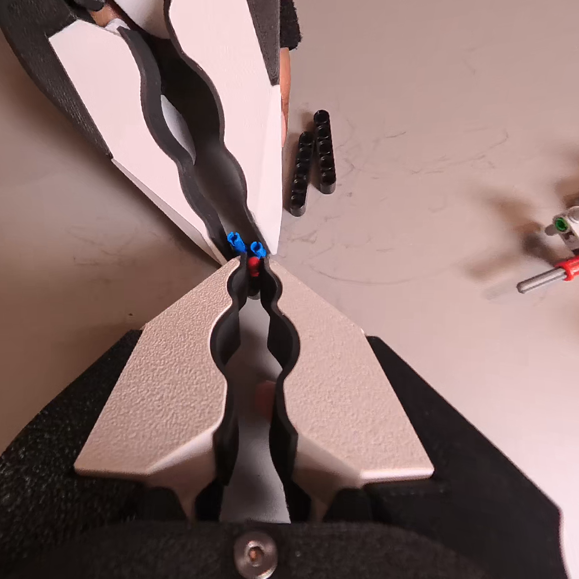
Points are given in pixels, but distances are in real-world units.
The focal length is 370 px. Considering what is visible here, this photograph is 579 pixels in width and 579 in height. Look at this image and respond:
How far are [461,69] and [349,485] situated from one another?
0.19m

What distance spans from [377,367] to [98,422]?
6.1 cm

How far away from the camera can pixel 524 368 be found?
0.489 feet

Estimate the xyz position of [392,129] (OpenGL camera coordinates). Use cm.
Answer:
(4.7, 7.4, -17.9)

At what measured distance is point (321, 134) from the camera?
17.7 cm

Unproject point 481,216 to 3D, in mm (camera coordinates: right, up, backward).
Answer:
(80, 31, -165)

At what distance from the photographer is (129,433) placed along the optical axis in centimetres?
6.7

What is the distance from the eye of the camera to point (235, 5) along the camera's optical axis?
4.52 inches

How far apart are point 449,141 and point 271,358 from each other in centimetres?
12.6

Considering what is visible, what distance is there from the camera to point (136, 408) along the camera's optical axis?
0.07 metres

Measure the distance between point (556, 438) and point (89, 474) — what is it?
0.513 ft

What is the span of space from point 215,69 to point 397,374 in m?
0.11

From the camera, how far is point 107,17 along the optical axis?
135 mm

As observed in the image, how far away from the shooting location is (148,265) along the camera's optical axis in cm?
17.4

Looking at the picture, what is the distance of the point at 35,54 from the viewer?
0.393 ft

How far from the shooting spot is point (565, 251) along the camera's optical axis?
159mm

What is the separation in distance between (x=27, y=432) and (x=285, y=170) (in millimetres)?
150

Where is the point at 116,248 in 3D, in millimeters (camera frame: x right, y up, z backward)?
(-88, 20, -178)
